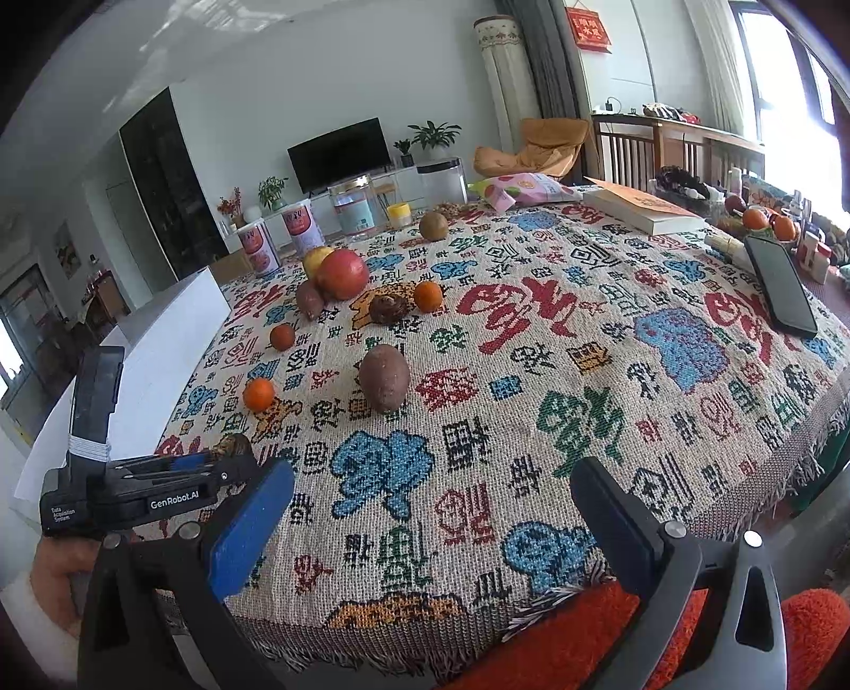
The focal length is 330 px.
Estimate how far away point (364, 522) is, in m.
0.18
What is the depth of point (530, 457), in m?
0.19
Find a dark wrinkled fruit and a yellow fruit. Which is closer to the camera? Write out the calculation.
Dark wrinkled fruit: at (388, 308), depth ≈ 33.6 cm
Yellow fruit: at (317, 255), depth ≈ 42.6 cm
Compare the depths: 33.6 < 42.6
Closer to the camera: dark wrinkled fruit
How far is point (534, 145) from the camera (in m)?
1.93
